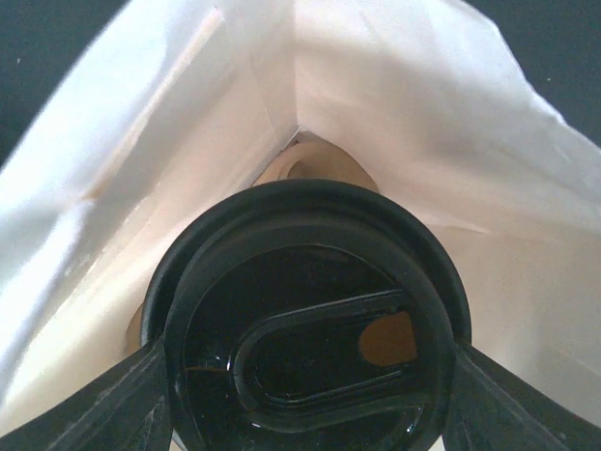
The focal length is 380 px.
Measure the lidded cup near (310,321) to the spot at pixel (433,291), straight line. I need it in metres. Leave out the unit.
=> 0.029
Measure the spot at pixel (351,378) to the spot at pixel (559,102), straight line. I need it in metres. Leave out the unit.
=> 0.328
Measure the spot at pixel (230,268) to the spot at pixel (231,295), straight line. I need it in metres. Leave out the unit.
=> 0.007
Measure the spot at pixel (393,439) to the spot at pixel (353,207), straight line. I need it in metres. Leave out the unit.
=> 0.057
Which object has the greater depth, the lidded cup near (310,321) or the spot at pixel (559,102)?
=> spot at pixel (559,102)
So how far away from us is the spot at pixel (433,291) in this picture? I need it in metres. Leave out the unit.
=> 0.086
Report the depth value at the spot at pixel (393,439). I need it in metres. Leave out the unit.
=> 0.090
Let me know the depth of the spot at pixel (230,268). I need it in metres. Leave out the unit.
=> 0.084
